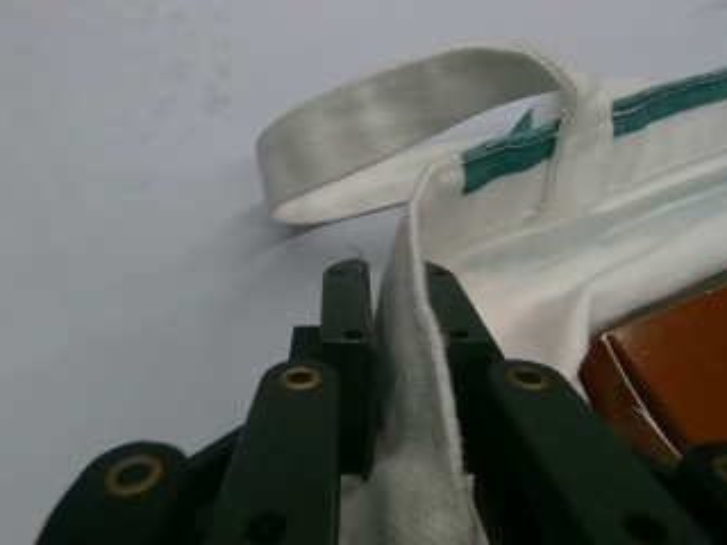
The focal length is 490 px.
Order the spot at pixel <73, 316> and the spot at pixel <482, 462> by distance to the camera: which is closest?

spot at pixel <482, 462>

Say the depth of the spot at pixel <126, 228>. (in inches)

7

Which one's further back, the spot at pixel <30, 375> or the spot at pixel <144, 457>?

spot at pixel <30, 375>

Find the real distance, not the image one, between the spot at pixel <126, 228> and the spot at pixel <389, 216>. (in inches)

4

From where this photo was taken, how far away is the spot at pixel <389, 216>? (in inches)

8

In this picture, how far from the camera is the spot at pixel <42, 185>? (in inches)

7

